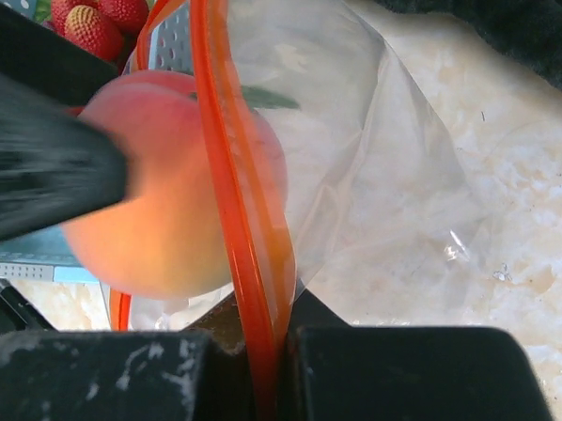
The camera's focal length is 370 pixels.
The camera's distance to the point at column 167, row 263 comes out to 4.2 inches.
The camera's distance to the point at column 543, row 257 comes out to 10.0 inches.
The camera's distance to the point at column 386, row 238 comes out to 11.1 inches.
